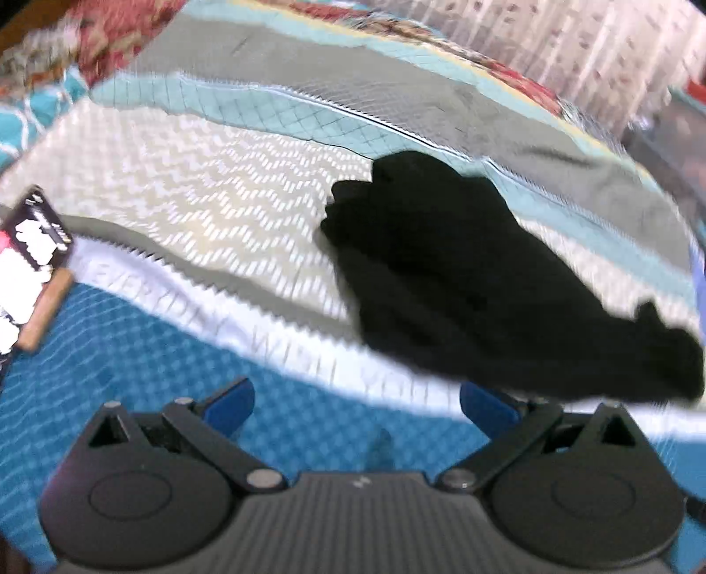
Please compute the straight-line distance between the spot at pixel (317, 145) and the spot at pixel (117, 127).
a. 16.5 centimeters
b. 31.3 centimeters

b

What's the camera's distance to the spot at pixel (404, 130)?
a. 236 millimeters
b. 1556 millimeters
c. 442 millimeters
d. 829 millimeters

c

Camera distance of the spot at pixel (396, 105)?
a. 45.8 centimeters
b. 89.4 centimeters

a

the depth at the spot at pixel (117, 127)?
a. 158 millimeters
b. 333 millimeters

b

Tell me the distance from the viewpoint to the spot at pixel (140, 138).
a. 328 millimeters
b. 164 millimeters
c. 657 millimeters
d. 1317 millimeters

a

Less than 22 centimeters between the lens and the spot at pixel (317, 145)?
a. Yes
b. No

b

